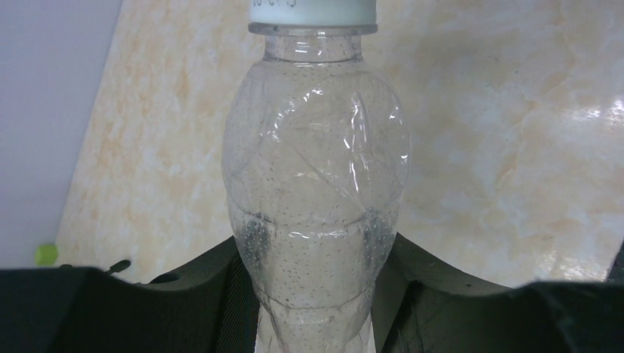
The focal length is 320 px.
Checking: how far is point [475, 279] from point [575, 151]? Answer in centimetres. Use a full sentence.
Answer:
The real-world distance between point [475, 279] and point [575, 151] is approximately 16.7 cm.
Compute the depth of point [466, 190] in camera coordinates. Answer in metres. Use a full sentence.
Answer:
From where the picture was taken, point [466, 190] is about 0.218 m away.
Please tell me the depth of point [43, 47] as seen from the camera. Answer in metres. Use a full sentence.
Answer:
Point [43, 47] lies at roughly 0.489 m from the camera.
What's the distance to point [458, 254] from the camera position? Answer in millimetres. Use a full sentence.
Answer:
Point [458, 254] lies at roughly 216 mm from the camera.
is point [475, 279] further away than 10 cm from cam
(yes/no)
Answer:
no
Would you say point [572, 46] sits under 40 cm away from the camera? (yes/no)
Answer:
yes
